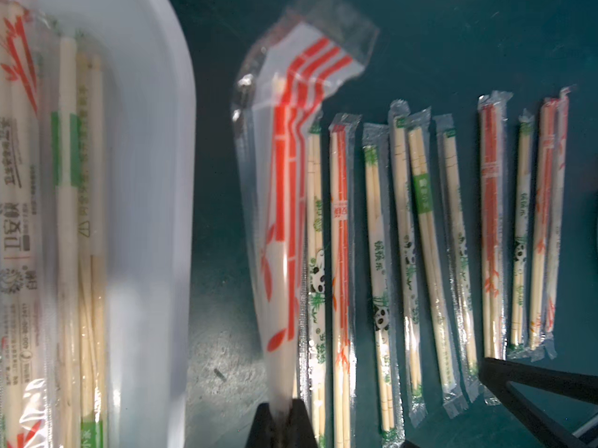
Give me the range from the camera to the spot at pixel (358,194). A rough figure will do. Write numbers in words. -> Twenty-one centimetres
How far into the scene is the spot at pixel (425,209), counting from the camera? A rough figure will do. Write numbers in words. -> Twenty-four centimetres
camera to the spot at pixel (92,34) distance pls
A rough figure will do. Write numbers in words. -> Thirteen centimetres
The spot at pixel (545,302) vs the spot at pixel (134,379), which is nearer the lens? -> The spot at pixel (134,379)
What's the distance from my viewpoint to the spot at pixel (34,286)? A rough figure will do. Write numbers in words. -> Thirteen centimetres
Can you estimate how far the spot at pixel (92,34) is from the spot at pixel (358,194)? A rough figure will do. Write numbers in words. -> Sixteen centimetres
